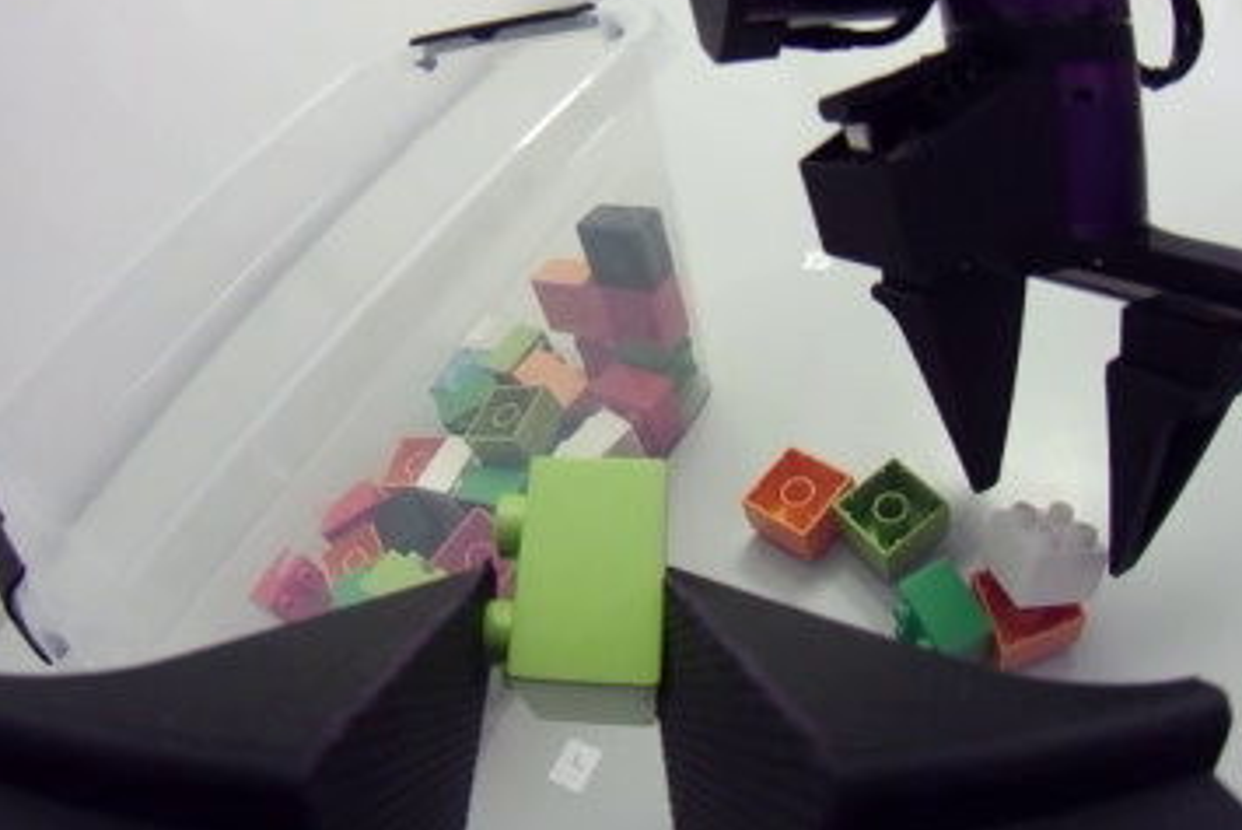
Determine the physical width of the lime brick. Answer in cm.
About 2.0 cm
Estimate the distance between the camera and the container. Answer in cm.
About 33.8 cm
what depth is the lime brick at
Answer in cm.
About 9.9 cm
